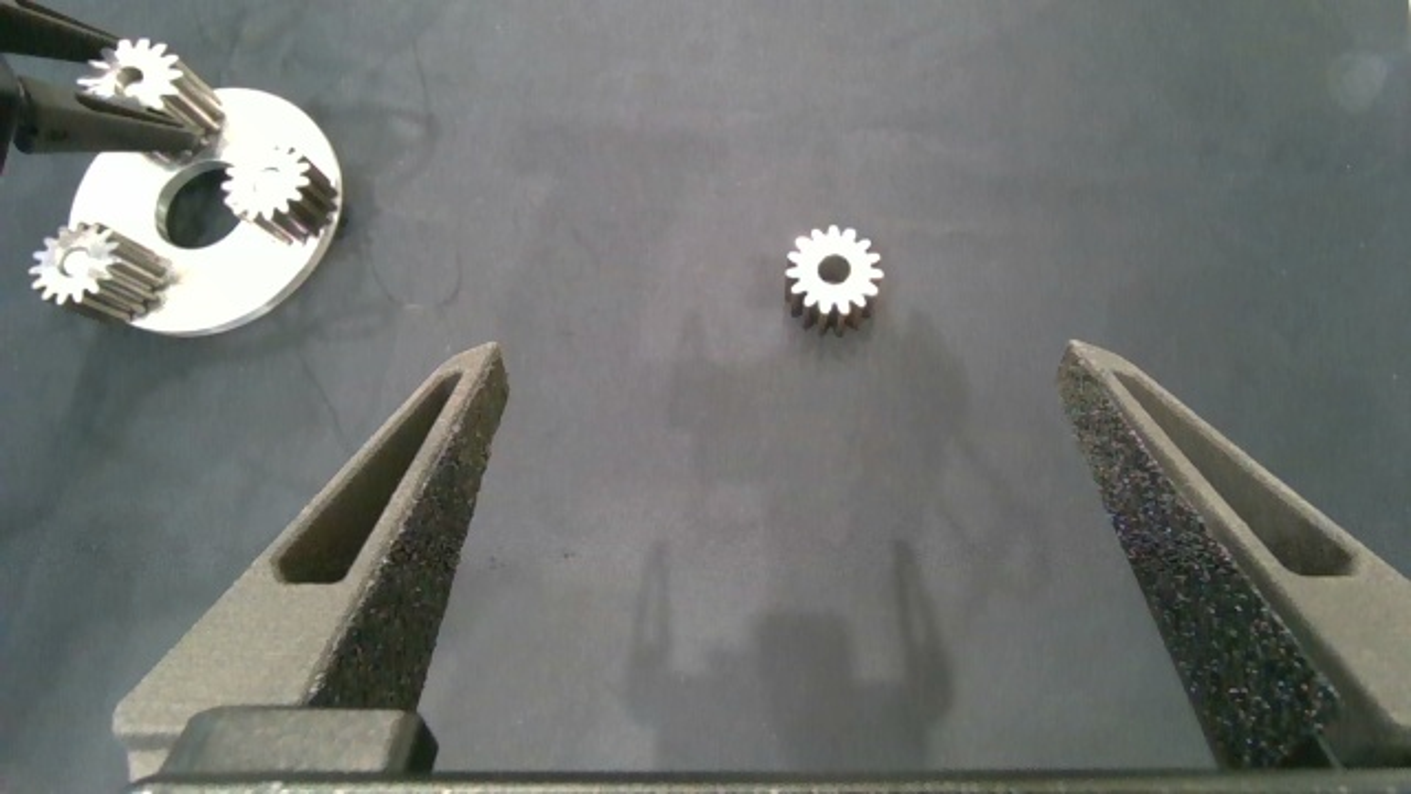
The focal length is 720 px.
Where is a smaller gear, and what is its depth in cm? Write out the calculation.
Location: (834, 274)
Edges: (826, 332), (840, 230)
Span in pixels = √((840 - 826)² + (332 - 230)²) = 103 px
True span ≈ 4.6 cm
Distance from the camera = focal length · true span / span in pixels = 720 · 4.6 / 103 = 32.2 cm
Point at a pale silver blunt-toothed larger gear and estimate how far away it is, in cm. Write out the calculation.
Location: (100, 274)
Edges: (82, 312), (116, 233)
Span in pixels = √((116 - 82)² + (312 - 233)²) = 86 px
True span ≈ 3.9 cm
Distance from the camera = focal length · true span / span in pixels = 720 · 3.9 / 86 = 32.7 cm
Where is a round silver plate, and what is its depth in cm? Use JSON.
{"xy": [237, 274], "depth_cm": 35.0}
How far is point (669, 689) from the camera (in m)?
0.297
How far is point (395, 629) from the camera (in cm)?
8.2
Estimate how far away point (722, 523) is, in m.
0.314
